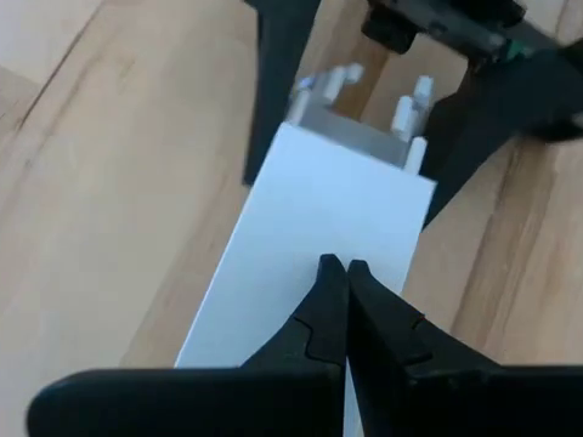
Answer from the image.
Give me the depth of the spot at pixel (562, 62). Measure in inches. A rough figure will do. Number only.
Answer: 5
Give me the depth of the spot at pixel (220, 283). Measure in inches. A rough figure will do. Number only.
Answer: 4
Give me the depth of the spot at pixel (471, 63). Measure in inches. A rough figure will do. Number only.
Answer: 5
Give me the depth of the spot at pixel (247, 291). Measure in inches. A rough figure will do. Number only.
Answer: 4
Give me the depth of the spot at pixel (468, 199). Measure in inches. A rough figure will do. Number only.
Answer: 5
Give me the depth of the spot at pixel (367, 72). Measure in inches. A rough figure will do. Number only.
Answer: 6
